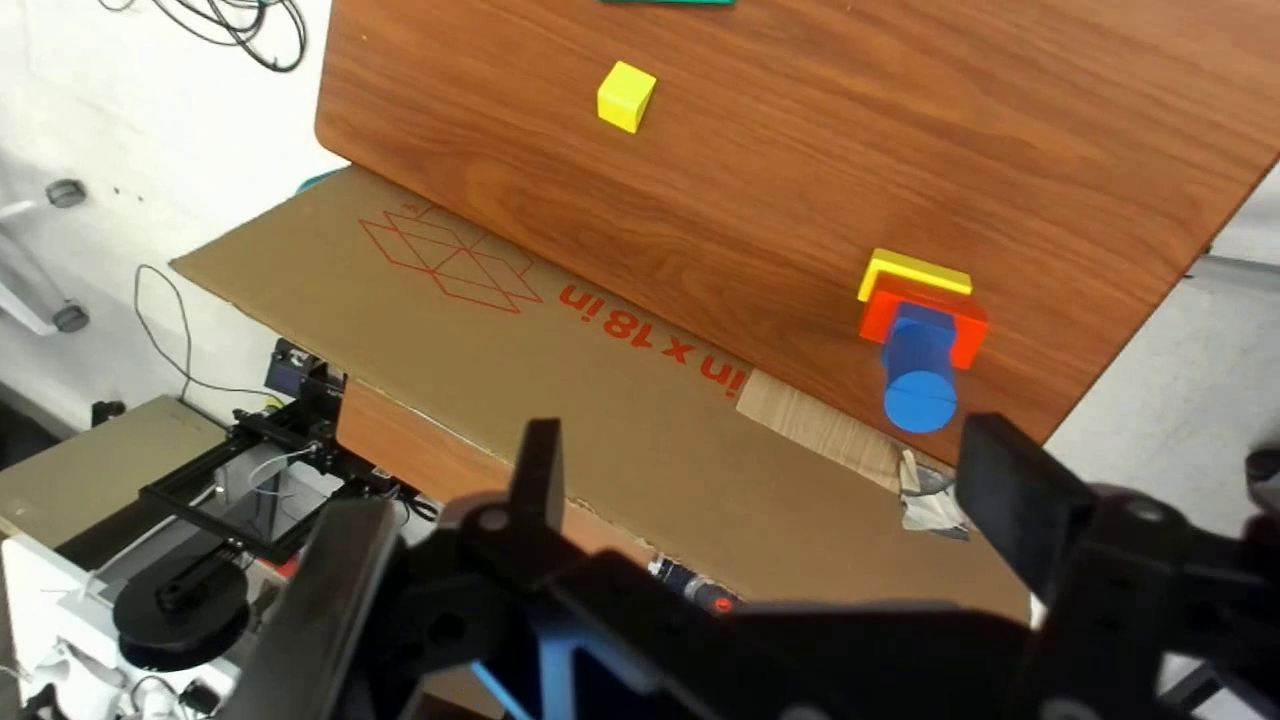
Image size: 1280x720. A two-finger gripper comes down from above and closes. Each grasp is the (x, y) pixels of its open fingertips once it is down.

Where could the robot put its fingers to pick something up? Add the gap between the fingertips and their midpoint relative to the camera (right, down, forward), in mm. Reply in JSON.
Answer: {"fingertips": [[593, 80], [659, 116]], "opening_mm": 52, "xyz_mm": [-8, -176, 492]}

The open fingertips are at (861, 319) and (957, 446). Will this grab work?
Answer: Yes

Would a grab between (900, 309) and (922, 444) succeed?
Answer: Yes

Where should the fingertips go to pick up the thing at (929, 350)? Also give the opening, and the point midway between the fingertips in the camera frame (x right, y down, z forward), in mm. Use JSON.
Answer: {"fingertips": [[867, 380], [973, 368]], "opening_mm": 48, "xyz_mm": [135, 7, 353]}

